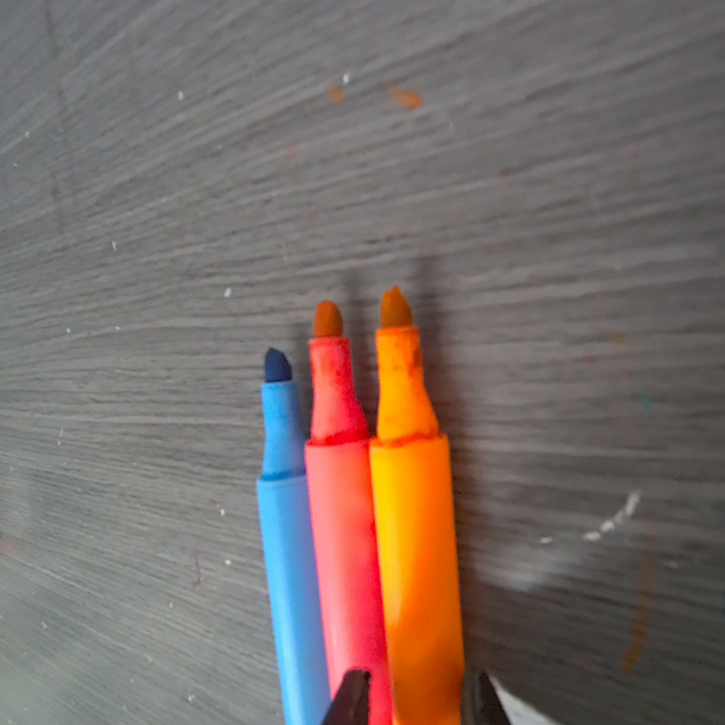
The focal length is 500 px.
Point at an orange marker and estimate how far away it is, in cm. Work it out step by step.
Position in the image: (417, 555)
Opposite edges: (380, 572), (457, 566)
Size in the image = sqrt((457 - 380)^2 + (572 - 566)^2) = 77 px
Real size ≈ 1.4 cm
Depth = focal length * real size / size in the image = 500 * 1.4 / 77 = 9.1 cm
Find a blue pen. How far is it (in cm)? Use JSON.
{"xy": [284, 505], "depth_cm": 10.7}
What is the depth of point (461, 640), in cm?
9.6
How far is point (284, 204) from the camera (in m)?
0.110
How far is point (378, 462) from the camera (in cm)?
9.0
